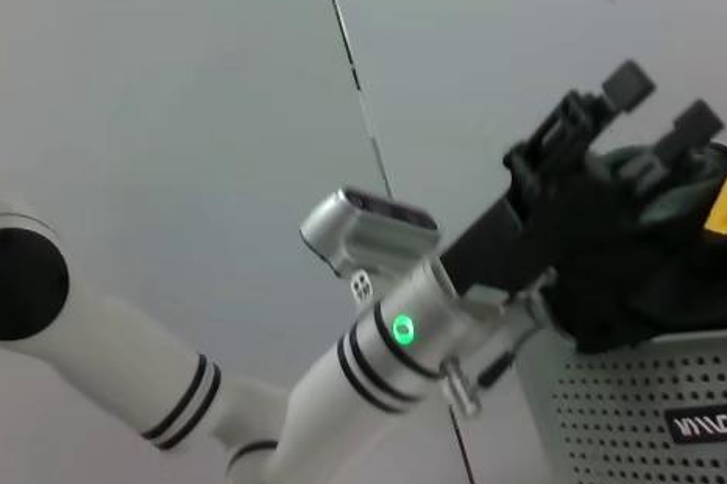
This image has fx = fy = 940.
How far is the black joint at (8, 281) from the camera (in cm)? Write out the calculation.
Real size: about 5.6 cm
Edge pixels: (8, 228), (8, 339)
Apparent size = 339 - 228 = 111 px
Distance from the camera = focal length * real size / apparent size = 940 * 5.6 / 111 = 47.4 cm
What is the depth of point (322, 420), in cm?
52.3
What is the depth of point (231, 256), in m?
0.814
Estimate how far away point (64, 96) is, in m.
0.817
